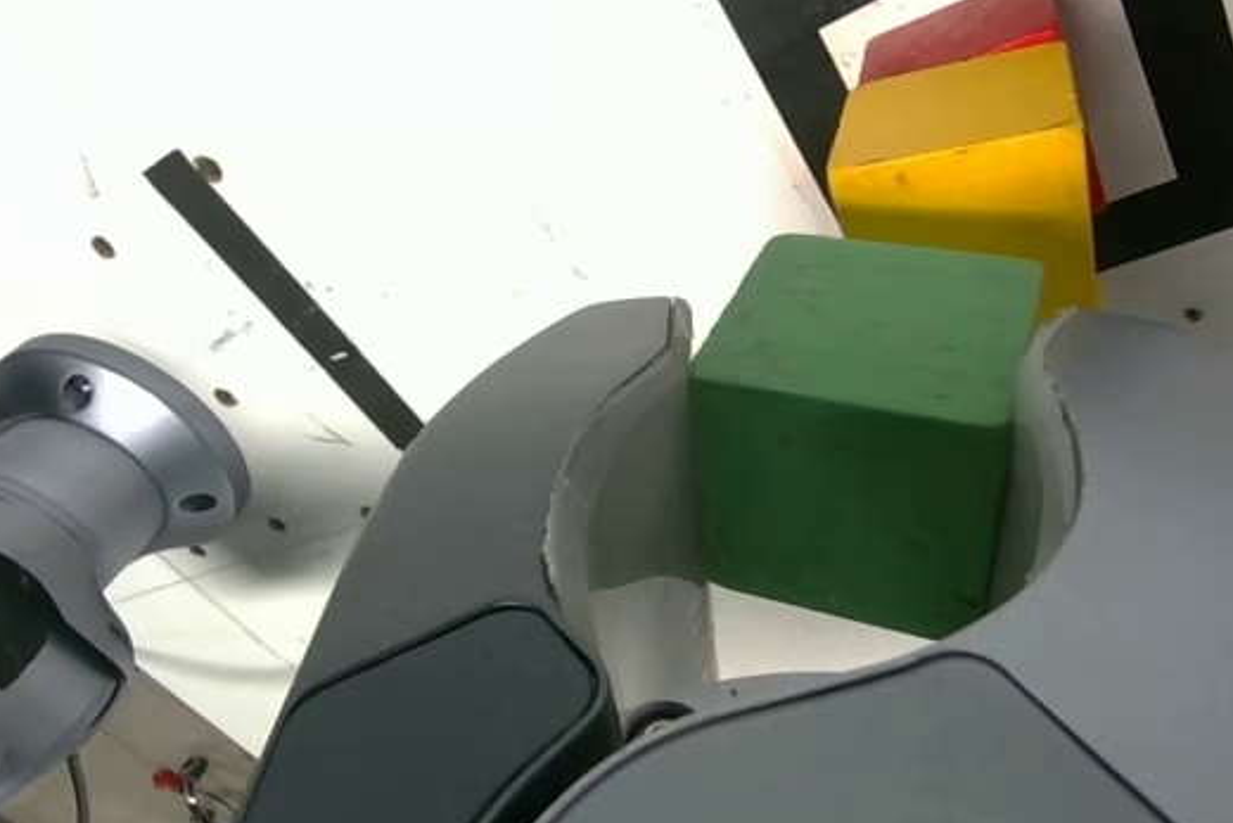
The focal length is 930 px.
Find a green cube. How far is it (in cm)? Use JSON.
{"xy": [873, 423], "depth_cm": 10.3}
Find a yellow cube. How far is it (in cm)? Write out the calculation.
Pixel: (970, 174)
Endpoints: (841, 224), (1087, 172)
Apparent size = √((1087 - 841)² + (224 - 172)²) = 251 px
Real size ≈ 4.0 cm
Distance = focal length × real size / apparent size = 930 × 4.0 / 251 = 14.8 cm
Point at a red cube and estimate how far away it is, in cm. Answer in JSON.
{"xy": [970, 27], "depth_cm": 19.0}
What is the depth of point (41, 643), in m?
0.310
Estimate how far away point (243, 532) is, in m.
0.402
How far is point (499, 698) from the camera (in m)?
0.068
